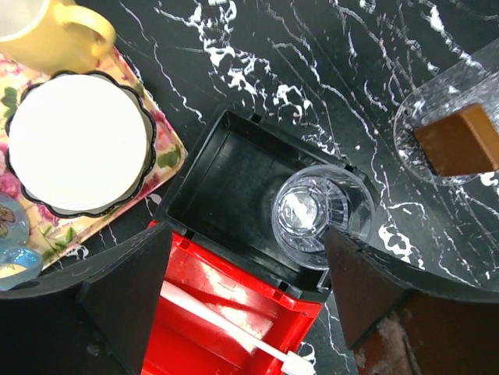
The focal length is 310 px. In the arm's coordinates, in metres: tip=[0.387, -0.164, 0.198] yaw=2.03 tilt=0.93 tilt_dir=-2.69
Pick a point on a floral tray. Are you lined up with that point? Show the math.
Floral tray: at (54, 236)
Where the gripper would land, going straight down: (247, 218)
Gap right in the picture ≈ -0.209 m
Gap up in the picture ≈ -0.023 m
Picture right, in the arm's axes = (cos(yaw), sin(yaw)) = (cos(2.03), sin(2.03)) = (-0.443, 0.896)
Picture up, in the arm's axes = (-sin(yaw), cos(yaw)) = (-0.896, -0.443)
Move = gap right × picture right + gap up × picture up = -0.209 × (-0.443, 0.896) + (-0.023) × (-0.896, -0.443) = (0.113, -0.177) m
New position = tip + move = (0.387, -0.164) + (0.113, -0.177) = (0.500, -0.341) m
Length of the move = √(0.113² + (-0.177)²) = 0.210 m
Lined up (within 0.02 m)? 0.210 ≥ 0.02, so no
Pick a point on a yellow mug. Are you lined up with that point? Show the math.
Yellow mug: at (49, 35)
Where the gripper would land, going straight down: (247, 218)
Gap right in the picture ≈ -0.163 m
Gap up in the picture ≈ 0.149 m
Picture right, in the arm's axes = (cos(yaw), sin(yaw)) = (cos(2.03), sin(2.03)) = (-0.443, 0.896)
Picture up, in the arm's axes = (-sin(yaw), cos(yaw)) = (-0.896, -0.443)
Move = gap right × picture right + gap up × picture up = -0.163 × (-0.443, 0.896) + 0.149 × (-0.896, -0.443) = (-0.061, -0.212) m
New position = tip + move = (0.387, -0.164) + (-0.061, -0.212) = (0.326, -0.376) m
Length of the move = √((-0.061)² + (-0.212)²) = 0.221 m
Lined up (within 0.02 m)? 0.221 ≥ 0.02, so no
